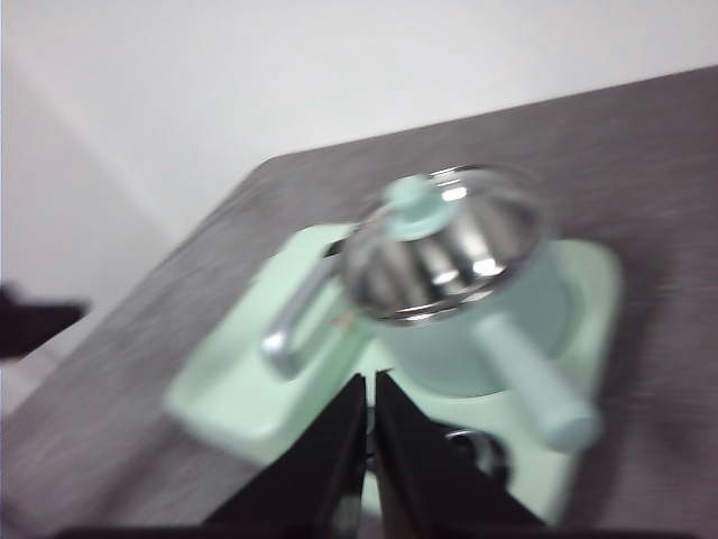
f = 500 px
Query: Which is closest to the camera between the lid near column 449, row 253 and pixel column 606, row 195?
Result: The lid near column 449, row 253 is nearer.
